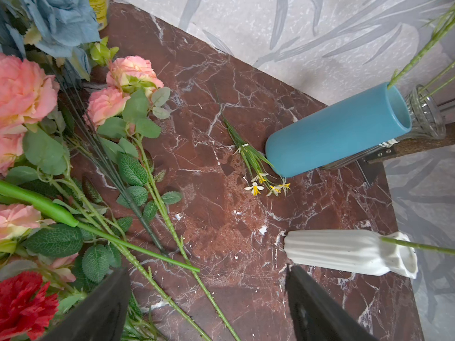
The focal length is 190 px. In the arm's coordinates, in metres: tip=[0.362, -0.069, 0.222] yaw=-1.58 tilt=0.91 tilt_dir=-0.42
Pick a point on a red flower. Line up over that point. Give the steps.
Red flower: pixel (19, 311)
Where the gripper would land: (142, 254)
Offset right in the picture ≈ -0.097 m
Offset up in the picture ≈ -0.031 m
Picture right, in the arm's axes = (cos(yaw), sin(yaw)) = (cos(-1.58), sin(-1.58)) = (-0.009, -1.000)
Picture up, in the arm's axes = (-sin(yaw), cos(yaw)) = (1.000, -0.009)
Move = offset right × picture right + offset up × picture up = -0.097 × (-0.009, -1.000) + (-0.031) × (1.000, -0.009) = (-0.030, 0.097) m
Target = tip + move = (0.362, -0.069) + (-0.030, 0.097) = (0.332, 0.028) m
Length of the move = √((-0.030)² + 0.097²) = 0.102 m
Lined up before moving (within 0.02 m)? 0.102 ≥ 0.02, so no
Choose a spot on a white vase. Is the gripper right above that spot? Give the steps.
White vase: pixel (347, 250)
Where the gripper would land: (142, 254)
Offset right in the picture ≈ 0.277 m
Offset up in the picture ≈ 0.001 m
Picture right, in the arm's axes = (cos(yaw), sin(yaw)) = (cos(-1.58), sin(-1.58)) = (-0.009, -1.000)
Picture up, in the arm's axes = (-sin(yaw), cos(yaw)) = (1.000, -0.009)
Move = offset right × picture right + offset up × picture up = 0.277 × (-0.009, -1.000) + 0.001 × (1.000, -0.009) = (-0.001, -0.277) m
Target = tip + move = (0.362, -0.069) + (-0.001, -0.277) = (0.361, -0.346) m
Length of the move = √((-0.001)² + (-0.277)²) = 0.277 m
Lined up (within 0.02 m)? 0.277 ≥ 0.02, so no
